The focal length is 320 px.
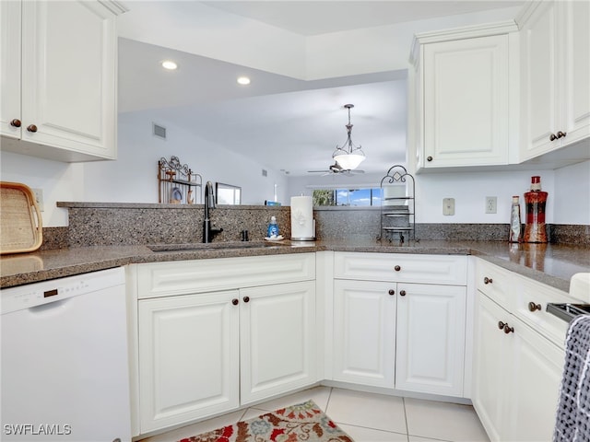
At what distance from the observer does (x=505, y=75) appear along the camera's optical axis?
1.76 m

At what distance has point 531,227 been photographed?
1877 mm

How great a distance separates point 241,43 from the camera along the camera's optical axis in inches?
87.1

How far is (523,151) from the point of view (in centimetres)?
171

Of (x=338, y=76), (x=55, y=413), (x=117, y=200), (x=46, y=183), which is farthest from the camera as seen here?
(x=117, y=200)

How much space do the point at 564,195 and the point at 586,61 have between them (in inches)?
35.2

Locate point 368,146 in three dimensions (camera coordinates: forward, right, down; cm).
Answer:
(621, 144, -146)

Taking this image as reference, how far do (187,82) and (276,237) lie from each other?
1496 millimetres

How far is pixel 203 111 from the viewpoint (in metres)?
4.21

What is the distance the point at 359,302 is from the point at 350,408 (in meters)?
0.56

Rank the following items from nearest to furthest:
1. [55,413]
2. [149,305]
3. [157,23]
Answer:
[55,413] < [149,305] < [157,23]

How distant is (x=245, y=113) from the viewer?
4301mm

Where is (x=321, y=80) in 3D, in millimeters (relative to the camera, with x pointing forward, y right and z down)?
(2414, 201, -1074)

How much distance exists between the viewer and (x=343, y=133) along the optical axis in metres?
5.29

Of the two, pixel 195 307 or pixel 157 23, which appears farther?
pixel 157 23

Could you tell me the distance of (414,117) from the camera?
223 cm

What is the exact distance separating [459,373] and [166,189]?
3.99m

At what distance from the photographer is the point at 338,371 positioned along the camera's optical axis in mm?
1767

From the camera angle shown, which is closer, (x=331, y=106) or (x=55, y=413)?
(x=55, y=413)

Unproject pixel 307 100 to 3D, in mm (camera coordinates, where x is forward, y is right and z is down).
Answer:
(3861, 152, -1469)

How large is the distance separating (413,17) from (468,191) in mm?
1253

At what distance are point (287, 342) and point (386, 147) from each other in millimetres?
5393

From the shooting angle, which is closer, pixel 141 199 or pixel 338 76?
pixel 338 76
